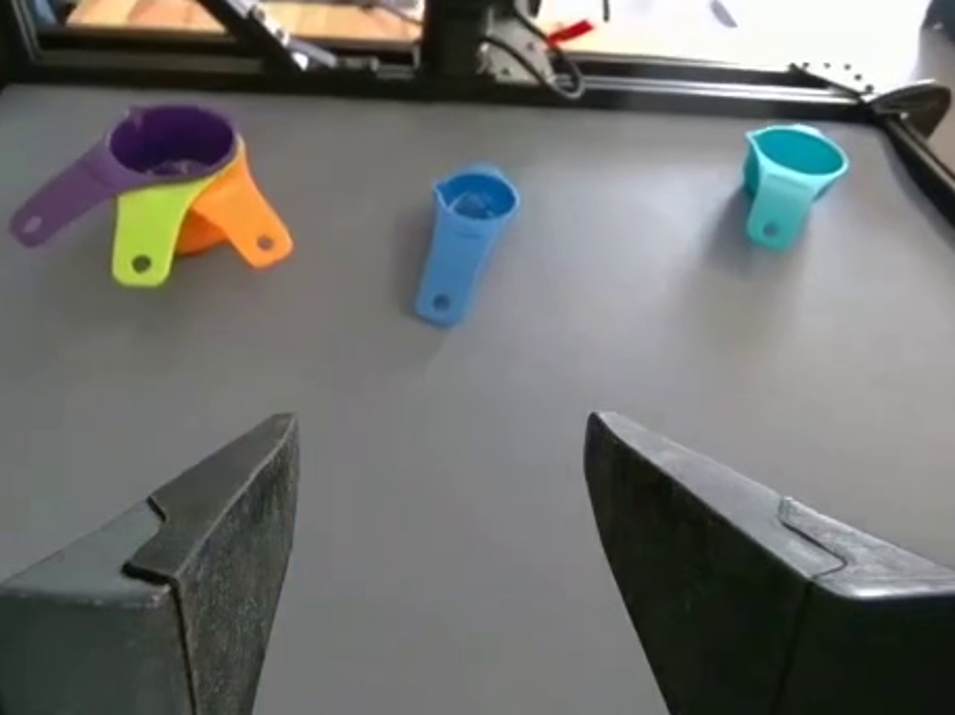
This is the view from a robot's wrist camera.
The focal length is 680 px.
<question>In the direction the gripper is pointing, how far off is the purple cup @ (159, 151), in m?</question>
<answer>0.341 m from the fingertips.</answer>
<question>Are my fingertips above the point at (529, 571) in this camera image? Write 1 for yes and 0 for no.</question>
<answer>1.</answer>
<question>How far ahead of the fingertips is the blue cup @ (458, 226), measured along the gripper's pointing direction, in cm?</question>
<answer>32.2 cm along the approach axis.</answer>
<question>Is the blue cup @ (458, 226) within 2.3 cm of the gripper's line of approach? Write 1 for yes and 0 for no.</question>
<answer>0</answer>
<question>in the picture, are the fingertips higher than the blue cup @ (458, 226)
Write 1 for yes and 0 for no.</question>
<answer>0.</answer>
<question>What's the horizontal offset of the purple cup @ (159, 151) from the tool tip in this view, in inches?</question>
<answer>Probably 6.2 in left.</answer>
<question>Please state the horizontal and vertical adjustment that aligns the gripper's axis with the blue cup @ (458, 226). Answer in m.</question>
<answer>Move the gripper 0.028 m right and 0.032 m down.</answer>
